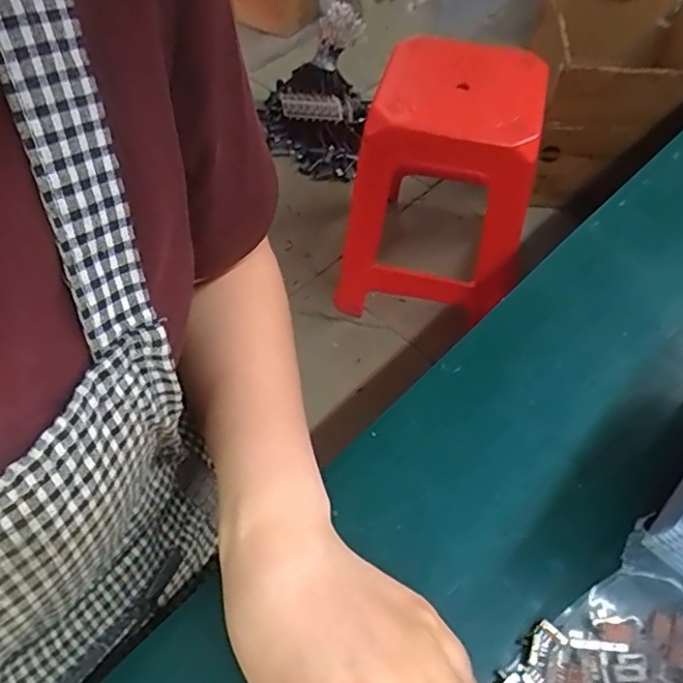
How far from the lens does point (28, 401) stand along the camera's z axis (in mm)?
171

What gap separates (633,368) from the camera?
0.342 m

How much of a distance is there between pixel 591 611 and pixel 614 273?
0.225m

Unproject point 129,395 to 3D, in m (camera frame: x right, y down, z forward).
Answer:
(-0.073, 0.019, 0.202)

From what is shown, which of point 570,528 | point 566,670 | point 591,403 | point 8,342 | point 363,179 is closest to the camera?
point 8,342

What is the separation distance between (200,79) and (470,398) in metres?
0.217

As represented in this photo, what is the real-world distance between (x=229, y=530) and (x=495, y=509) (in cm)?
13.7

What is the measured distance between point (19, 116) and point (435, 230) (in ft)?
4.081

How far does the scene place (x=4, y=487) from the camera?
0.541 ft

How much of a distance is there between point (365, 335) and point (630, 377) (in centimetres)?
84.6

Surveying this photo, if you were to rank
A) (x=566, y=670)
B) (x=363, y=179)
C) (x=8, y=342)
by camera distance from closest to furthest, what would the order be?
(x=8, y=342)
(x=566, y=670)
(x=363, y=179)

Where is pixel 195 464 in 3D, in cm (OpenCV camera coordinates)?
(-9.1, 7.7, 36.8)

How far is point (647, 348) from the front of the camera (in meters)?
0.348

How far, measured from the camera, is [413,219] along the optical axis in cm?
137.7

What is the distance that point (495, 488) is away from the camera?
1.012ft

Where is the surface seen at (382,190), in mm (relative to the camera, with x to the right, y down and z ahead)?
(69, -256, 1001)

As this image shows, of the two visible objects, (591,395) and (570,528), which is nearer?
(570,528)

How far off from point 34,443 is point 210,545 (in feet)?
0.724

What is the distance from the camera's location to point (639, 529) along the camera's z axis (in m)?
0.276

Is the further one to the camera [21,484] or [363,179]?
[363,179]

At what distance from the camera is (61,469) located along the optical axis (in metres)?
0.180

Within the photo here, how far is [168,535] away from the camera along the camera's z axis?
335mm

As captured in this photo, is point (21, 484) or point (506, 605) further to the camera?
point (506, 605)
